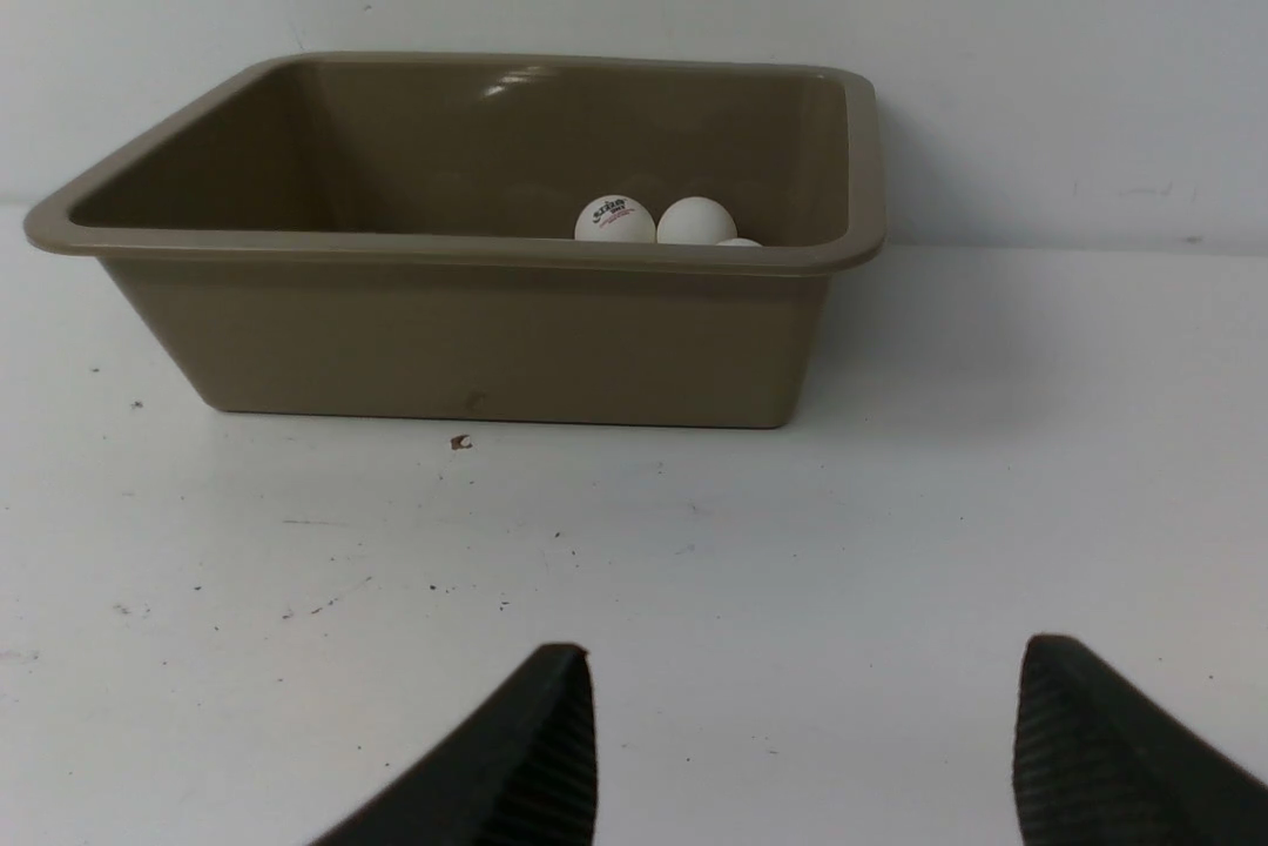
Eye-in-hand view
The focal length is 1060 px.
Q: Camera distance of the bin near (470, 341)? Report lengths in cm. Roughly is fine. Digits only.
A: 39
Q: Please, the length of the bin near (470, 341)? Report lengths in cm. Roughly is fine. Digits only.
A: 30
